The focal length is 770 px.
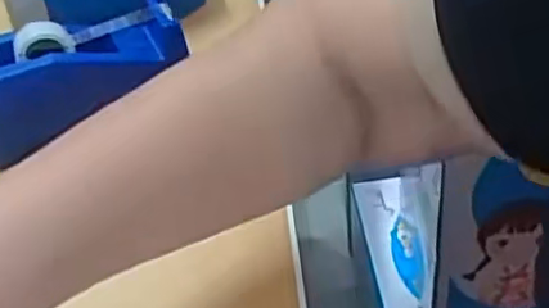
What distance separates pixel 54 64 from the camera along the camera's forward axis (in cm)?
49.9

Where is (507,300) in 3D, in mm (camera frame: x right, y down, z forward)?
(249, 157, 824)

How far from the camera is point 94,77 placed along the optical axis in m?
0.516

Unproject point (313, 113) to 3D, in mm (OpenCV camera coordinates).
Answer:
(18, -19, 357)

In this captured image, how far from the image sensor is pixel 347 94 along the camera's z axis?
35.8cm

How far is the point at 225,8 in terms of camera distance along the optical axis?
676mm

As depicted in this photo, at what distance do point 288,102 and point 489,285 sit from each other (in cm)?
53.2

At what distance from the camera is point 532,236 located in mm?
761

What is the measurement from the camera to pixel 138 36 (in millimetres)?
528

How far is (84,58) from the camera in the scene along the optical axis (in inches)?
19.96

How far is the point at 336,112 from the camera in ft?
1.183

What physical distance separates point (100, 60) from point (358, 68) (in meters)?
0.225

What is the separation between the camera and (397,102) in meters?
0.347

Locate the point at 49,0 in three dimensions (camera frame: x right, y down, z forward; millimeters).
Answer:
(-175, -120, 606)
